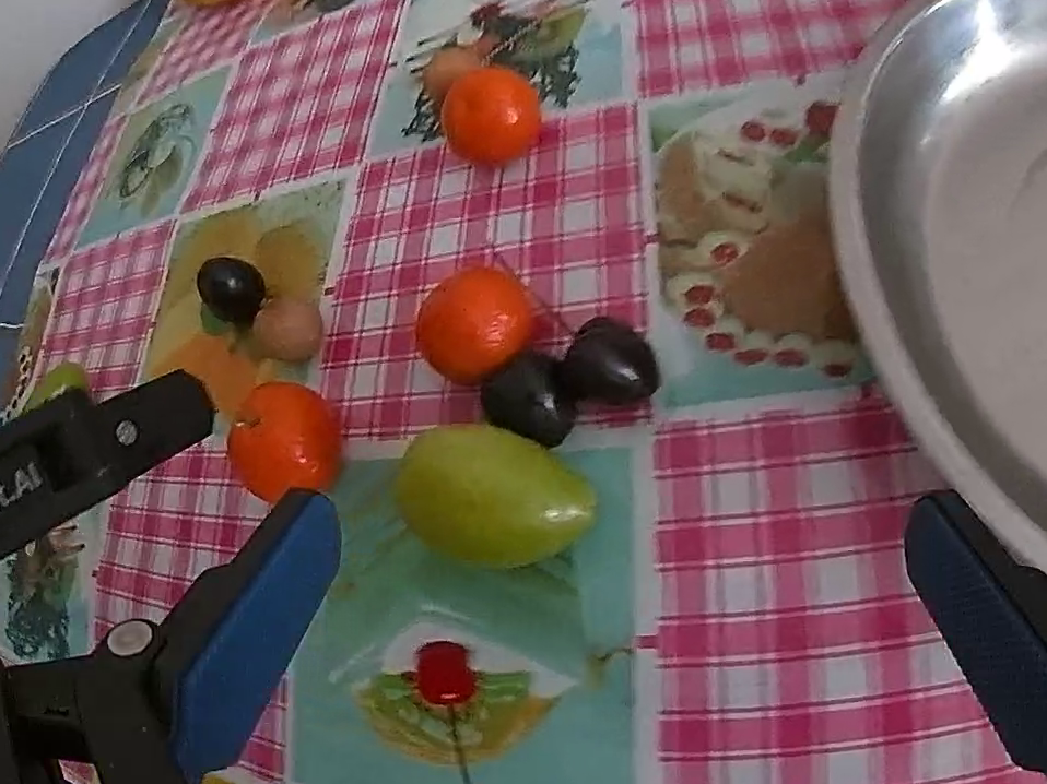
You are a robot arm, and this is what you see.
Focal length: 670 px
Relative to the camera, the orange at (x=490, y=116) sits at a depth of 22.6cm.
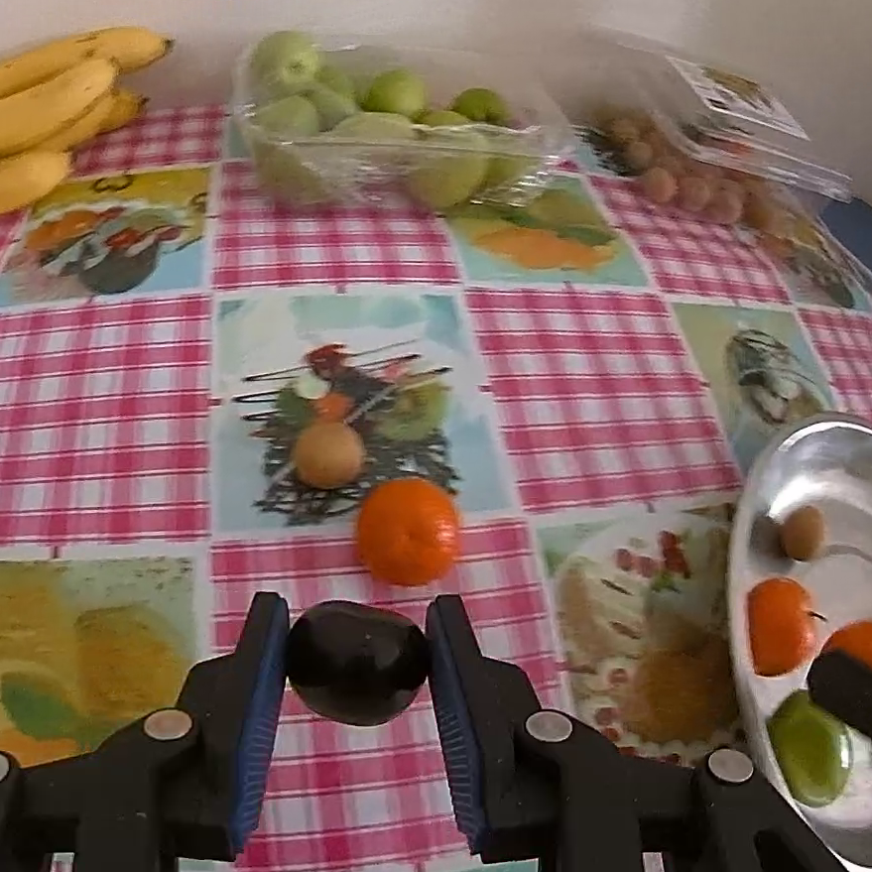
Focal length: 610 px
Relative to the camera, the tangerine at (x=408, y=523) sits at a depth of 19.9cm.
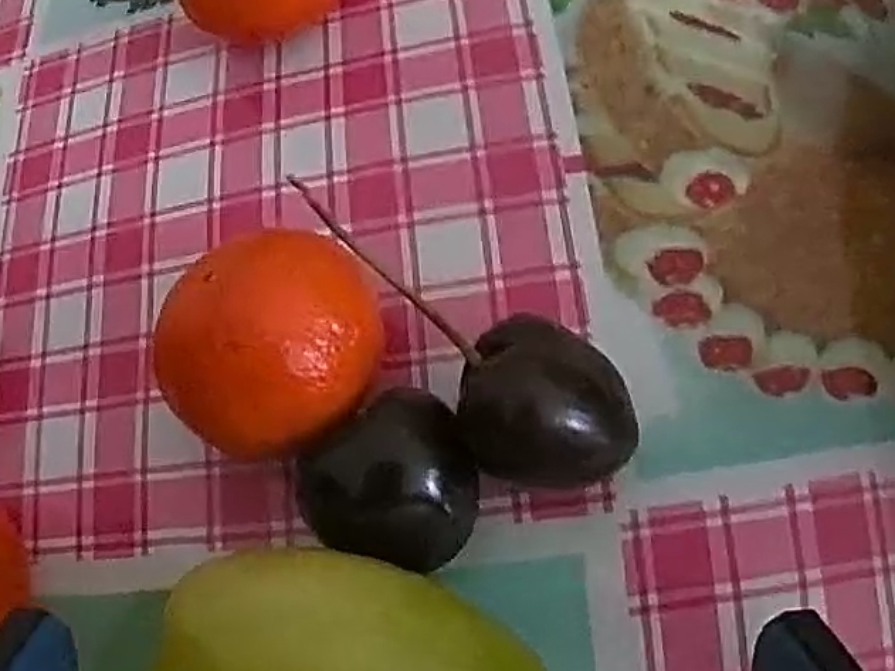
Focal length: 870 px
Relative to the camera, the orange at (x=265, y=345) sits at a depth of 12.2cm.
